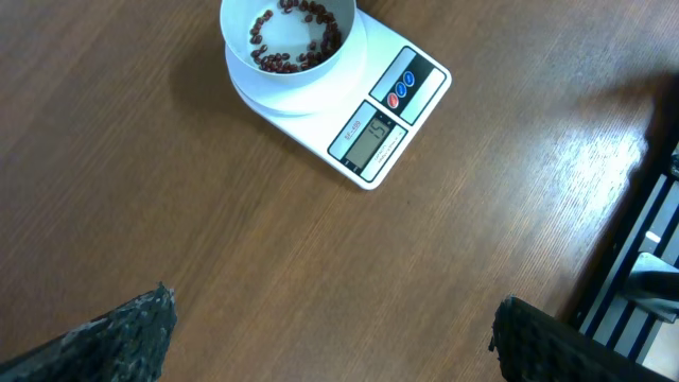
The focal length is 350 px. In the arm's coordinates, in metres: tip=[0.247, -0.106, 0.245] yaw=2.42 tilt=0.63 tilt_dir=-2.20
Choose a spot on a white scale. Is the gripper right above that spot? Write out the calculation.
White scale: pixel (354, 116)
Going straight down, the gripper lands at: (355, 268)
Gap right in the picture ≈ 0.000 m
Gap up in the picture ≈ 0.152 m
Picture right, in the arm's axes = (cos(yaw), sin(yaw)) = (cos(2.42), sin(2.42)) = (-0.751, 0.661)
Picture up, in the arm's axes = (-sin(yaw), cos(yaw)) = (-0.661, -0.751)
Move = gap right · picture right + gap up · picture up = 0.000 · (-0.751, 0.661) + 0.152 · (-0.661, -0.751) = (-0.100, -0.114) m
Goal = tip + move = (0.247, -0.106) + (-0.100, -0.114) = (0.147, -0.220) m
Length of the move = √((-0.100)² + (-0.114)²) = 0.152 m
Lined up (within 0.02 m)? 0.152 ≥ 0.02, so no
